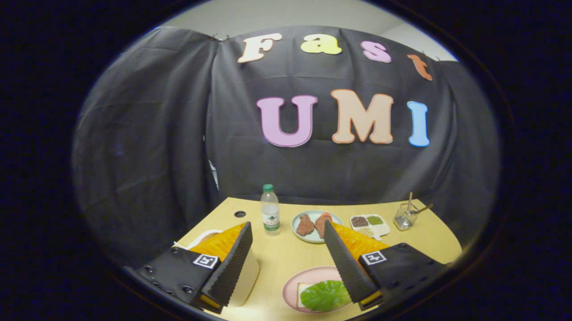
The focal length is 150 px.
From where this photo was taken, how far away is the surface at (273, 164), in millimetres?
832 mm
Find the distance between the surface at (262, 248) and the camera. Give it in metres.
0.413 m
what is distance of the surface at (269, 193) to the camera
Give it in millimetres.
449 mm
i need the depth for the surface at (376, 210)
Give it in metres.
0.616 m
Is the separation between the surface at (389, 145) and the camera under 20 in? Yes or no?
no
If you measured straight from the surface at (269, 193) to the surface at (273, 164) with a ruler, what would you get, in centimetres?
40.0 cm
